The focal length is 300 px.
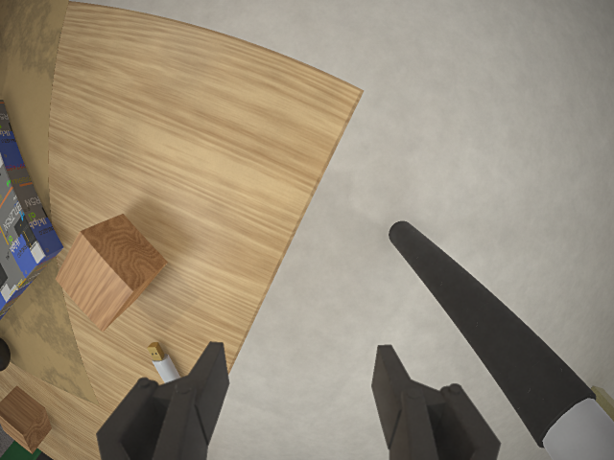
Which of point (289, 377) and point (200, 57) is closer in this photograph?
point (200, 57)

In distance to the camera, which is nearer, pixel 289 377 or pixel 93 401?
pixel 93 401

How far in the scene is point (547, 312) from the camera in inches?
42.12

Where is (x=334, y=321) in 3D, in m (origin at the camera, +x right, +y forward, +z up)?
(0.100, 1.078, -0.335)

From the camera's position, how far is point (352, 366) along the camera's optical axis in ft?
3.718

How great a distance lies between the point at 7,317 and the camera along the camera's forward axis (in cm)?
20.3

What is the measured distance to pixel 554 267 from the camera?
3.320 ft

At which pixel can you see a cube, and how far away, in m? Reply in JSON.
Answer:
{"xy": [26, 416], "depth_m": 0.210}

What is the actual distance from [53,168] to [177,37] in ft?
0.423

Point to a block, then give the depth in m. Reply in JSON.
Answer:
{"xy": [108, 269], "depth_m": 0.134}

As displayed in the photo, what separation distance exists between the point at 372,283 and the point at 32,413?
0.999 meters

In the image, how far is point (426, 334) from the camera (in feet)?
3.580

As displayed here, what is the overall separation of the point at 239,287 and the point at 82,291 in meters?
0.097

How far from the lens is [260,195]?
0.167 metres

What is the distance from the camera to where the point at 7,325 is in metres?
0.206

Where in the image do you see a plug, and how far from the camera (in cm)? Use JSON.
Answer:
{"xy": [162, 362], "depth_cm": 18.9}

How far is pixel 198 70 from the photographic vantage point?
5.86 inches

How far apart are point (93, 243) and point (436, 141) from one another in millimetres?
986

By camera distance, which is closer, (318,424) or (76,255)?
(76,255)

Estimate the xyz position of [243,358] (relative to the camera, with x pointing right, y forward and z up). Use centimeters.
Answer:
(-25.7, 113.4, -52.0)
